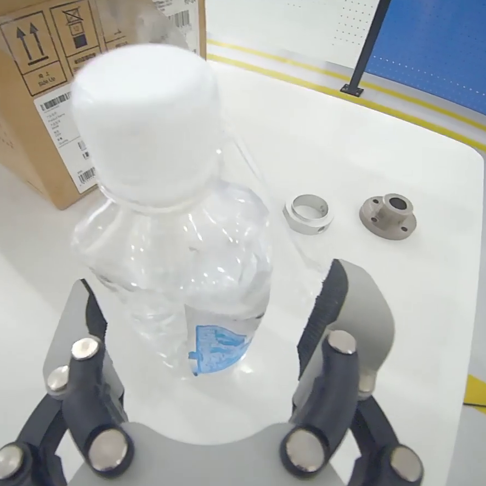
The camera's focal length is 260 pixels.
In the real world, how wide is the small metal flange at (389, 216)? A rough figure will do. roughly 5 centimetres
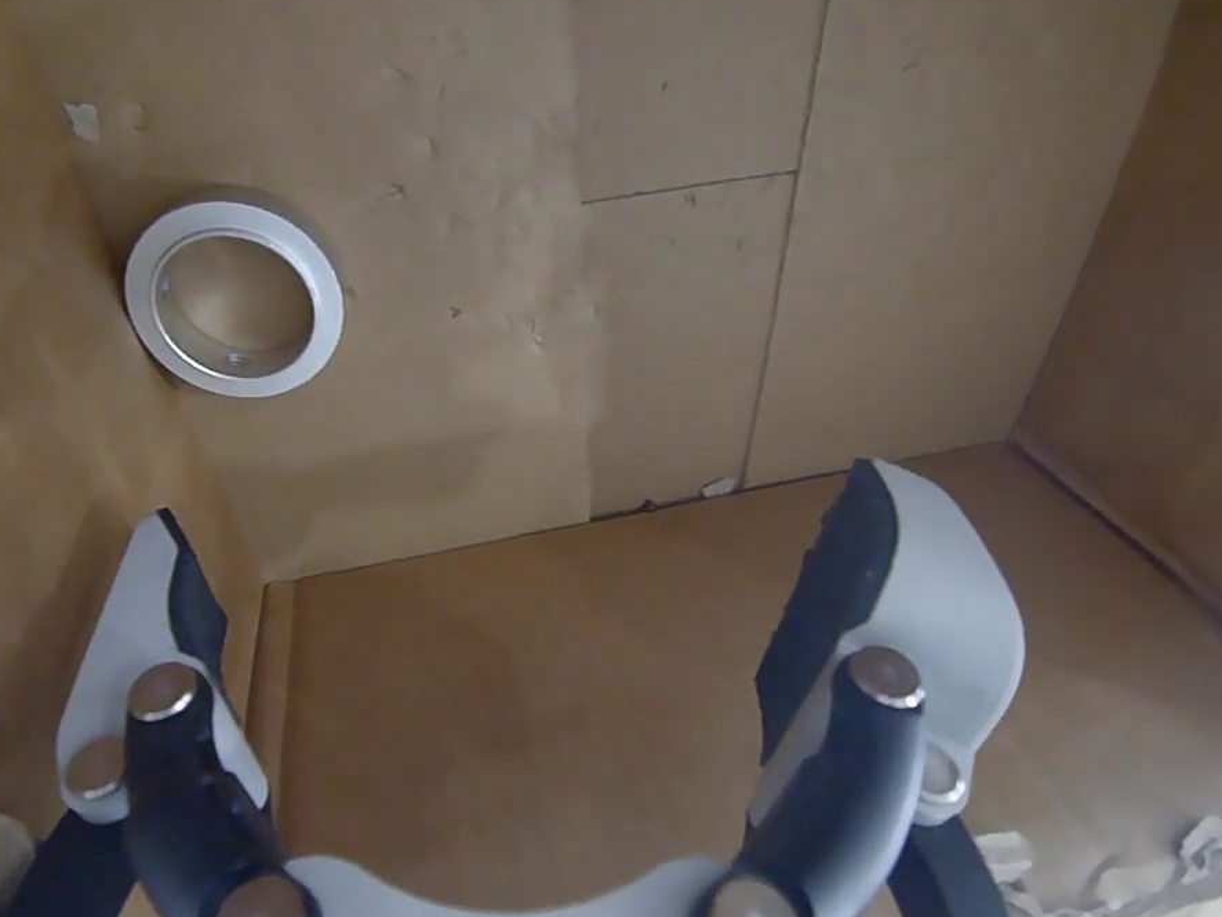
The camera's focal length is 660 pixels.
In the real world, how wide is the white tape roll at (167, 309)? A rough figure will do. roughly 5 centimetres
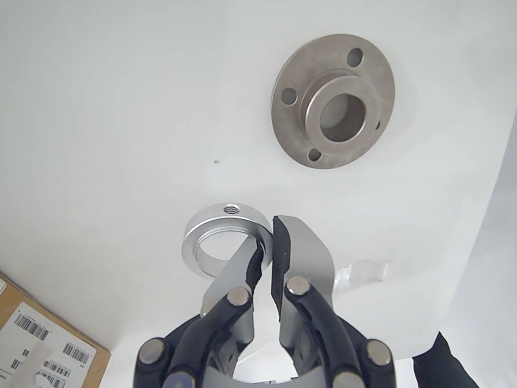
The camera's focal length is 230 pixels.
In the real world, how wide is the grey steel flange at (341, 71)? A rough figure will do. roughly 5 centimetres
